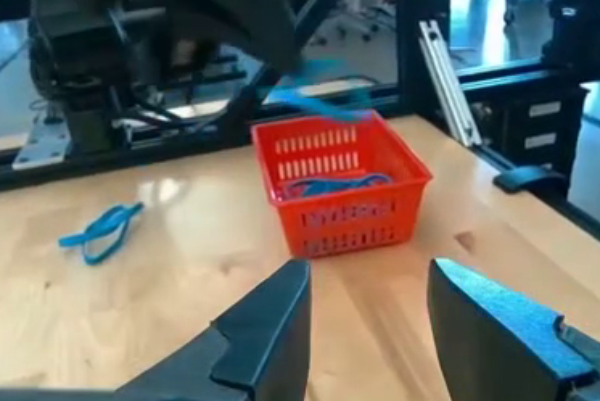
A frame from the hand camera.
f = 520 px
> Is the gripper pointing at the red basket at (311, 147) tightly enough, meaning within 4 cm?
nope
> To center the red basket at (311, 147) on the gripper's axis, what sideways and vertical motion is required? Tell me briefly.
The gripper should go 2.4 cm left and 6.2 cm down.
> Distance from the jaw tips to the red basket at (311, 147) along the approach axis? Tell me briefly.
The red basket at (311, 147): 37.0 cm.
